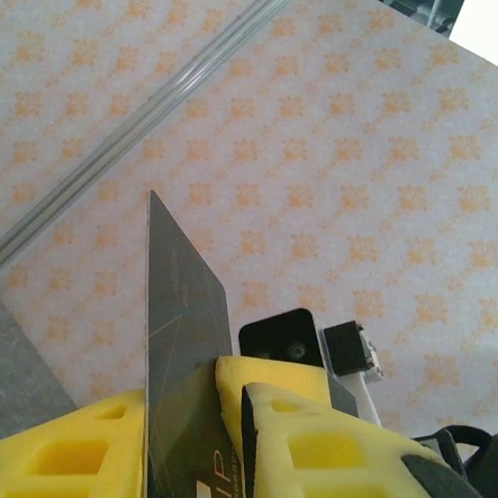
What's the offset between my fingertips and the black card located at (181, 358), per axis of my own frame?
6mm to the left / 5mm up / 10mm forward.
